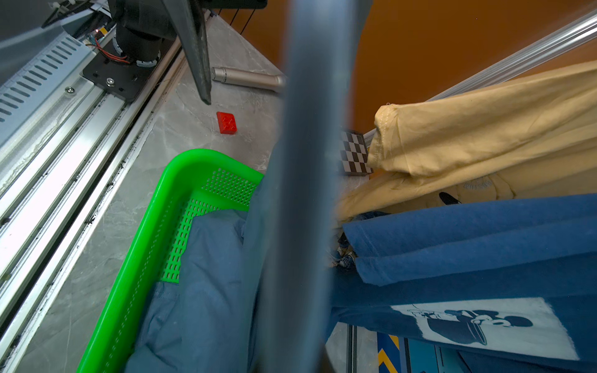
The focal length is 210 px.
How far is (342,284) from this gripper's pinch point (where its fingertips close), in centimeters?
29.1

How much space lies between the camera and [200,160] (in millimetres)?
315

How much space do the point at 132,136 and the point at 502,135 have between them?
0.51 meters

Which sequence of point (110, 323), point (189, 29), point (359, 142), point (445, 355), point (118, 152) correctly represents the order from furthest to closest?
1. point (359, 142)
2. point (445, 355)
3. point (118, 152)
4. point (110, 323)
5. point (189, 29)

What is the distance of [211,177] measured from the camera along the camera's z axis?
35.7cm

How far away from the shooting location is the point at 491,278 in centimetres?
21.7

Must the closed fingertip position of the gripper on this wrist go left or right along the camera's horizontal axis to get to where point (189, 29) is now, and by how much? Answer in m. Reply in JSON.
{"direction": "left", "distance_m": 0.059}

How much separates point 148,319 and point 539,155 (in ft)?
1.64

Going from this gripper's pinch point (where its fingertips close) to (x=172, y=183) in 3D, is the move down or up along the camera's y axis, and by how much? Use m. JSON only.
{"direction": "up", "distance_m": 0.048}

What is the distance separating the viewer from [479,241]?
0.17m

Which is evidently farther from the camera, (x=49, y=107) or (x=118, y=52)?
(x=118, y=52)

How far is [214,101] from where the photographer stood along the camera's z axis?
1.544ft

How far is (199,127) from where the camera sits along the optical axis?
1.410ft

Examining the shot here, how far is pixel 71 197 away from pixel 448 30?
0.86 m

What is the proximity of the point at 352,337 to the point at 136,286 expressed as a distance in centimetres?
48.8

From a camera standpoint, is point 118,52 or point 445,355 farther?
point 445,355

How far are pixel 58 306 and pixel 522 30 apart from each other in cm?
104.6

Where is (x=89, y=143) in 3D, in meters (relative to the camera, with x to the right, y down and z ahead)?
(-0.304, -0.054, 0.313)

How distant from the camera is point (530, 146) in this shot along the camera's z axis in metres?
0.21

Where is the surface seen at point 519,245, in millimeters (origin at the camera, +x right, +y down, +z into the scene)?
(169, 44, 155)

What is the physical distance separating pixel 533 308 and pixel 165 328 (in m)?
0.45

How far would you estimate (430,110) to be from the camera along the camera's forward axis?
23.3 cm

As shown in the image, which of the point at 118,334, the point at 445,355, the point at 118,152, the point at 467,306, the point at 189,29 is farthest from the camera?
the point at 445,355

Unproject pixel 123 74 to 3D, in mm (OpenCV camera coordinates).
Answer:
(-290, -172, 357)

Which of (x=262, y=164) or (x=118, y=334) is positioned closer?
(x=118, y=334)

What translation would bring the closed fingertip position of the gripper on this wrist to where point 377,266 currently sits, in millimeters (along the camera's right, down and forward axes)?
(85, 28, 113)

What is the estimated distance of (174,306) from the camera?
30.0cm
